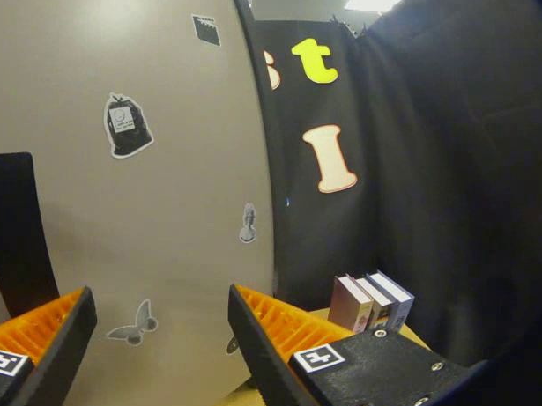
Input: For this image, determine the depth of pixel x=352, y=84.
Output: 1126mm
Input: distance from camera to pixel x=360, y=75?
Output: 1125mm
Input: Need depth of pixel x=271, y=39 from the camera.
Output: 1101mm
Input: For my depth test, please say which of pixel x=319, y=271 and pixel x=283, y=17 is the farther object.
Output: Pixel x=283, y=17
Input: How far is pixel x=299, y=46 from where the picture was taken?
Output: 1121mm
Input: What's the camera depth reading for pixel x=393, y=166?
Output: 1018mm
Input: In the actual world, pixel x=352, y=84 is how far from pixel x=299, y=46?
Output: 309mm
